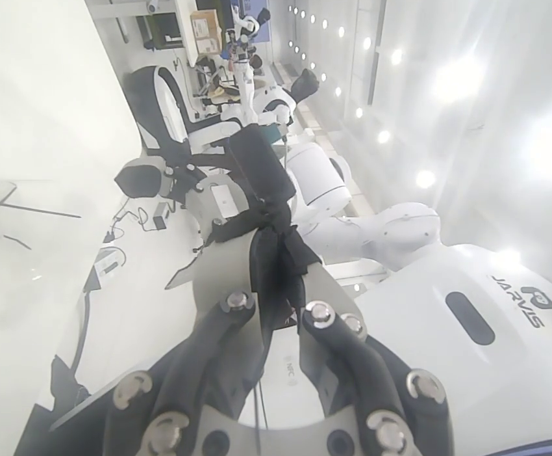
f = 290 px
(1) Which is nearest the camera out of point (8, 188) and point (47, 410)?
Solution: I'd say point (8, 188).
(2) Can you tell how far point (323, 123) is from the camera?
Solution: Looks like 684.1 cm.
(3) Verify: point (541, 228) has smaller depth from the camera than point (325, 44).
Solution: yes
(4) Range to point (21, 38)?
Solution: Estimated at 36.7 cm.
